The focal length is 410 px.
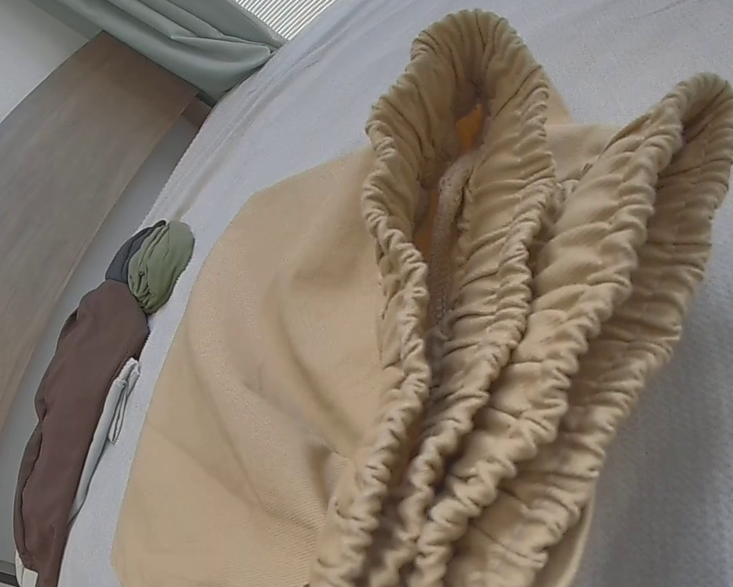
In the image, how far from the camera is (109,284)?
0.521m

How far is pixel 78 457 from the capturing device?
35.6 centimetres

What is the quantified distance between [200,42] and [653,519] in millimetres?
1411

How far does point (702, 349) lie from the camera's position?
0.073m

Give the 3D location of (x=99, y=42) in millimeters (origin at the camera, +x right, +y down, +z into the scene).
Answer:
(-833, -823, 1082)

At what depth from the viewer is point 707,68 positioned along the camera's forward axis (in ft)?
0.360

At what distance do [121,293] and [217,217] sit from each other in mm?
174

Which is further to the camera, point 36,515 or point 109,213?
point 109,213

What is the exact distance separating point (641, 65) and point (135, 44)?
139.0cm

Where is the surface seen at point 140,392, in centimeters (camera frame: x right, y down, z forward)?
(-22.0, 8.8, 35.7)

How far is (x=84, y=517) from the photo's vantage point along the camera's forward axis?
314 millimetres

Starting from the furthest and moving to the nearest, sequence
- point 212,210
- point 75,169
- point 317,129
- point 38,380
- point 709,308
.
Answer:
point 75,169, point 38,380, point 212,210, point 317,129, point 709,308

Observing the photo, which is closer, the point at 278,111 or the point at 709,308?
the point at 709,308

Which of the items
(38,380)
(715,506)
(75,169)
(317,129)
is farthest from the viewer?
(75,169)

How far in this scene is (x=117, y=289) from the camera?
49.7 cm

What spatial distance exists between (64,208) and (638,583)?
3.991 ft

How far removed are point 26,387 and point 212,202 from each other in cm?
67.8

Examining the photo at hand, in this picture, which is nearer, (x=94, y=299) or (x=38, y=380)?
(x=94, y=299)

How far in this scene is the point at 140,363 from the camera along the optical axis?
40.1cm

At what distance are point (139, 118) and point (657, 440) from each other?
1.422 meters

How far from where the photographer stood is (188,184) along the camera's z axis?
0.714m

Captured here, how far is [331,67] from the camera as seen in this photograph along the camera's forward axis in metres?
0.475

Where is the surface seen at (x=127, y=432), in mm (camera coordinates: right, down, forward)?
(-230, 124, 341)
